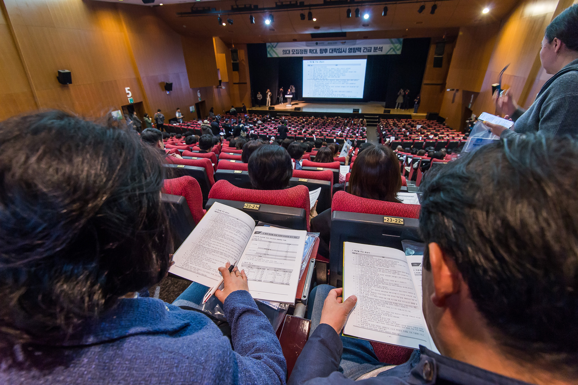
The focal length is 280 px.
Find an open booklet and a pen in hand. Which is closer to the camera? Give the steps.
Open booklet: pixel (244, 250), depth ≈ 84.5 cm
Pen in hand: pixel (216, 286), depth ≈ 73.4 cm
Compare the depths: 73.4 < 84.5
Closer: pen in hand
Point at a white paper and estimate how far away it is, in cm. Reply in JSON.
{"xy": [382, 296], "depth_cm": 72.2}
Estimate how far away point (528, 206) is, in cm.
39.7
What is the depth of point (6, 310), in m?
0.398
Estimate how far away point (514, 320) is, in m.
0.424
